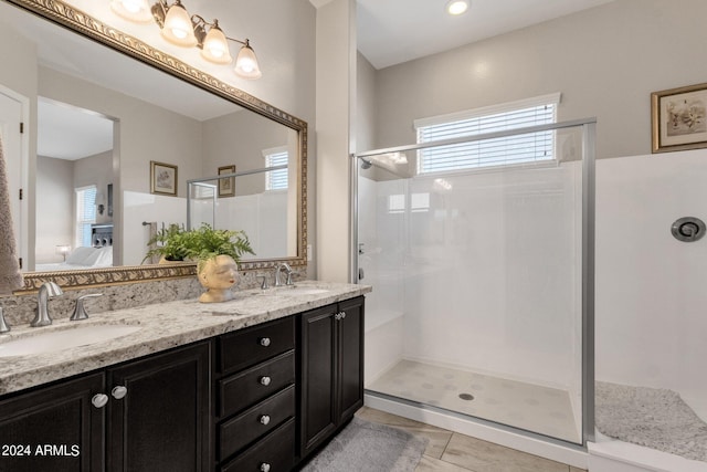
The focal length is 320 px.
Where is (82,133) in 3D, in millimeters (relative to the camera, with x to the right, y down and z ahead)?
(-1065, -403, 1258)

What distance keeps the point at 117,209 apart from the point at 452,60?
2.98 metres

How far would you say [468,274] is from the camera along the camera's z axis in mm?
2732

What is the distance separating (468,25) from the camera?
2.71 m

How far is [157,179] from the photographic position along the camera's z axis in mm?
1509

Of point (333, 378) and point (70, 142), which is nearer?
point (70, 142)

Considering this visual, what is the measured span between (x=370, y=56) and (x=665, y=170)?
8.46ft

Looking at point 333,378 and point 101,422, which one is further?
point 333,378

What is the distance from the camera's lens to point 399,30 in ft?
9.10

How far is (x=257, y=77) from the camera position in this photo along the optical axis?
1.92m

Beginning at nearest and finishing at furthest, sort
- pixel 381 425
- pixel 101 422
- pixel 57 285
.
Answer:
pixel 101 422
pixel 57 285
pixel 381 425

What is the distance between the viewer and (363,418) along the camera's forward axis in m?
2.10

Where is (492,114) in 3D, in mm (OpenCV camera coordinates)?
(1236, -1083, 2855)

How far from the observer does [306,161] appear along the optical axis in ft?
7.73

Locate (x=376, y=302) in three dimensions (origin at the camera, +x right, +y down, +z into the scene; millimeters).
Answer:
(199, 584, 2820)

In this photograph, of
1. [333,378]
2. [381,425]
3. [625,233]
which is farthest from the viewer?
[625,233]

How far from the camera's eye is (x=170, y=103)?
1.56 meters

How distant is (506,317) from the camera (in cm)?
260

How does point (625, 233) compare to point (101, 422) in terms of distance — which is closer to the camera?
point (101, 422)

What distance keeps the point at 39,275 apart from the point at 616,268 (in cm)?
332

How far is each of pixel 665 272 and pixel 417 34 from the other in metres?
2.67

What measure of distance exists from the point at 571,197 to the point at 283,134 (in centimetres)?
201

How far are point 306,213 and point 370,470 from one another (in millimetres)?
1590
